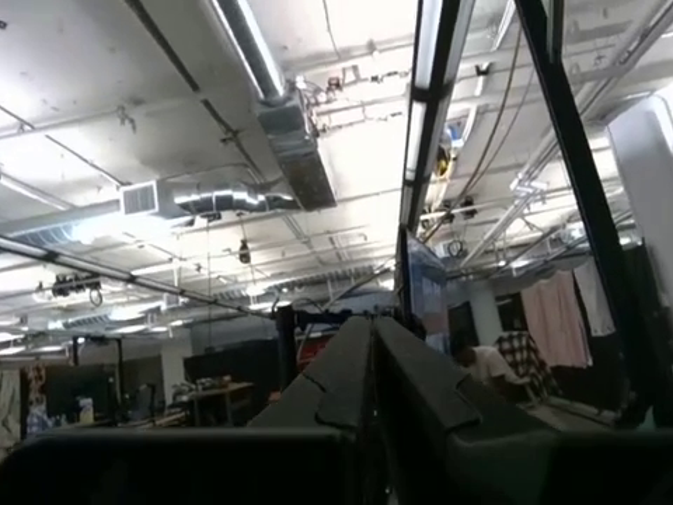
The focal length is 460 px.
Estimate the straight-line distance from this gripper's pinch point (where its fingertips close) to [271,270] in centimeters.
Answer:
565.0

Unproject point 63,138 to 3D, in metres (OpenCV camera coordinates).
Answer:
(-1.976, -0.828, 3.240)

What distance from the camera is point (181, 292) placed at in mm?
5387

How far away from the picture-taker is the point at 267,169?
13.761 ft

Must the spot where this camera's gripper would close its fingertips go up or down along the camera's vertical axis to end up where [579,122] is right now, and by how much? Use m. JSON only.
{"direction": "up", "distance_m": 0.239}

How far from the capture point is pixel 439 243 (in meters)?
5.674

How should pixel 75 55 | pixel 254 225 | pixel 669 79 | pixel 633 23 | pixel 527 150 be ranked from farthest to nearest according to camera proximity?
pixel 254 225 > pixel 527 150 > pixel 669 79 > pixel 633 23 > pixel 75 55

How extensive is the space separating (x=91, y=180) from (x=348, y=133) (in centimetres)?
219.4

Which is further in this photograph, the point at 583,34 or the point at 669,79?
the point at 669,79

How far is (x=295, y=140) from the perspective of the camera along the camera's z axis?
3.275 m

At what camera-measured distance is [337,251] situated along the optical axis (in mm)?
5834

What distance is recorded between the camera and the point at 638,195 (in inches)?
150.94

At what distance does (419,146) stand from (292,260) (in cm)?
324.3

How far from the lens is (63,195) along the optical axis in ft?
12.843

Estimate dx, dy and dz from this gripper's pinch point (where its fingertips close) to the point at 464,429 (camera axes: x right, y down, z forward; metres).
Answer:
(0.008, 0.002, -0.052)

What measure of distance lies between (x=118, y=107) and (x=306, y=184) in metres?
1.539

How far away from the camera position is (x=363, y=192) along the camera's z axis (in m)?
4.725

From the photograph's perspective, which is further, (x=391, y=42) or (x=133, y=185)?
(x=133, y=185)

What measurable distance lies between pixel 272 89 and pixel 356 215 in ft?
8.611

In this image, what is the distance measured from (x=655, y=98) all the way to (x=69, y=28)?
429.6 centimetres

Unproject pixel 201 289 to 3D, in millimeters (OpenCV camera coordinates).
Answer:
(-1667, 457, 5561)

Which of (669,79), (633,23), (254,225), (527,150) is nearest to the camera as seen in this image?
(633,23)

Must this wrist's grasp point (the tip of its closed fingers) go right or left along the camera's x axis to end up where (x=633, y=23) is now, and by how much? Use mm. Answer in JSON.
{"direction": "right", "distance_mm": 1948}

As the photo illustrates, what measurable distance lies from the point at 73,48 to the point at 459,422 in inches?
123.48

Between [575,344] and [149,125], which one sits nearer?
[149,125]

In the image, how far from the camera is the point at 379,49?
9.964 feet

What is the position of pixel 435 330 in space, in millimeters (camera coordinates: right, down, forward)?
(292, 230, 1347)
